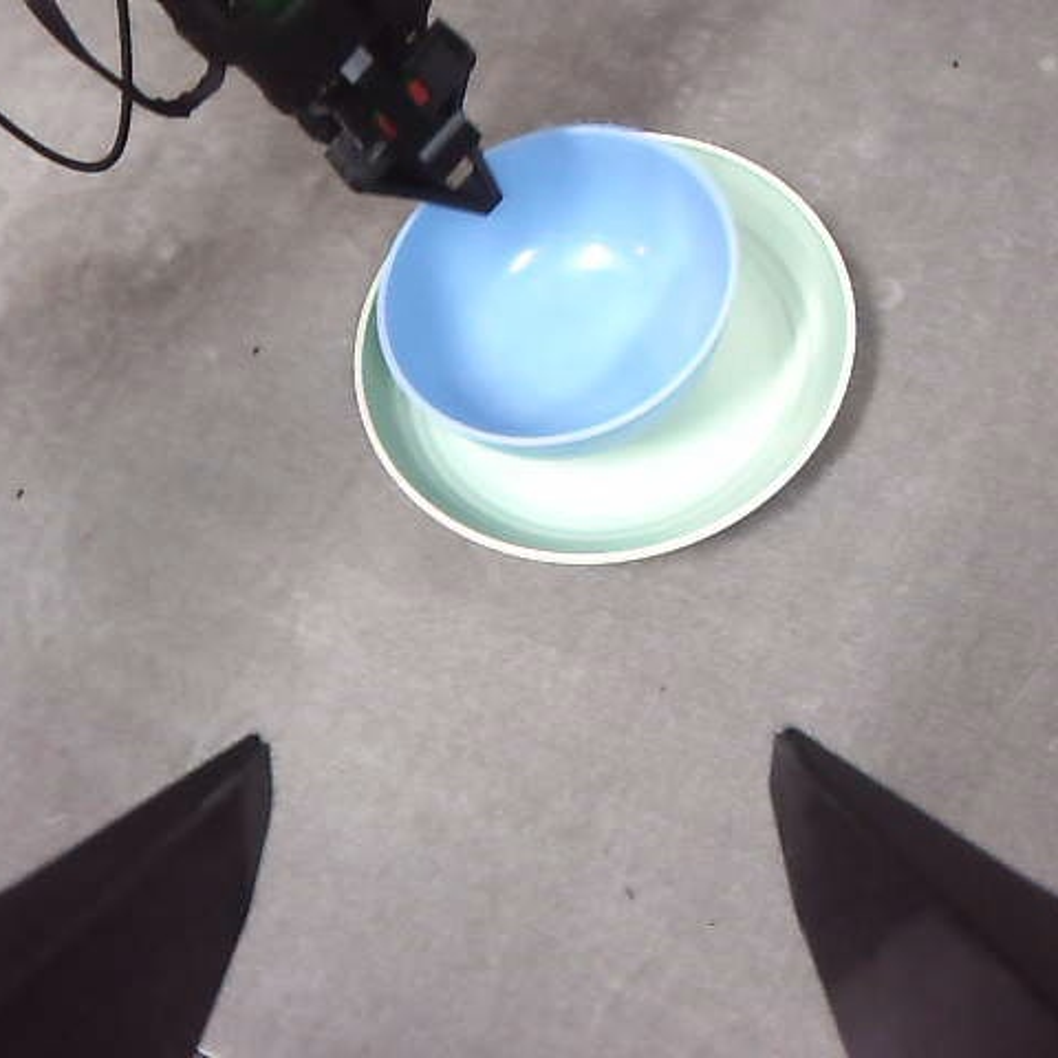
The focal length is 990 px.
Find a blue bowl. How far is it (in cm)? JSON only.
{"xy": [543, 320], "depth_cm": 42.8}
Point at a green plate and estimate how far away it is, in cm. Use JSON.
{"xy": [657, 486], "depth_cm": 39.2}
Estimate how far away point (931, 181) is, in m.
0.428
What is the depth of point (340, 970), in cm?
34.5
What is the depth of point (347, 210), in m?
0.476
